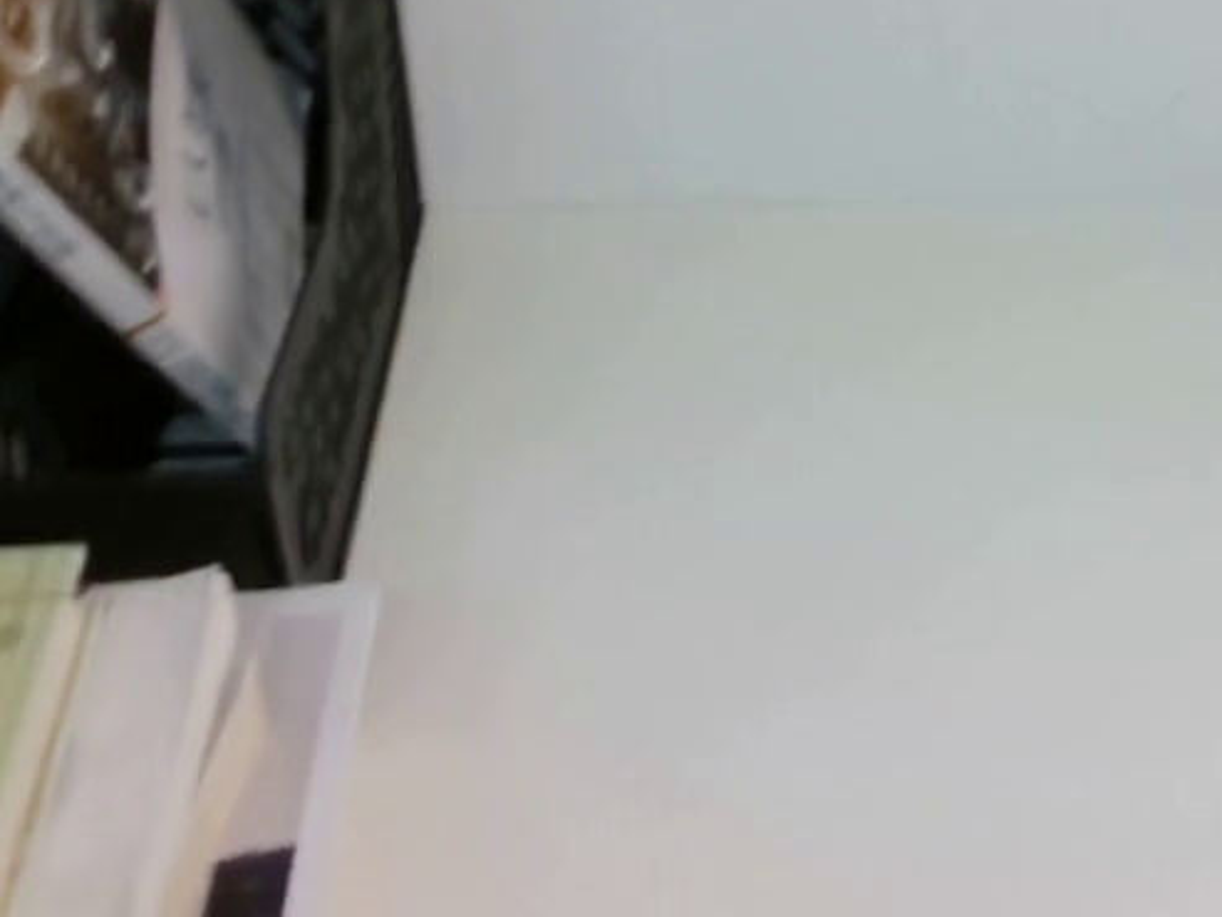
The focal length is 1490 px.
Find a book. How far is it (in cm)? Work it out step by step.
Position in the image: (112, 819)
Edge pixels: (59, 730), (201, 764)
Size in pixels = sqrt((201 - 59)^2 + (764 - 730)^2) = 146 px
Physical size ≈ 3.1 cm
Depth = focal length * physical size / size in pixels = 1490 * 3.1 / 146 = 31.6 cm
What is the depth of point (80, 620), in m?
0.347
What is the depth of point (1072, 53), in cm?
64.5
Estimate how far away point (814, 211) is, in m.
0.660
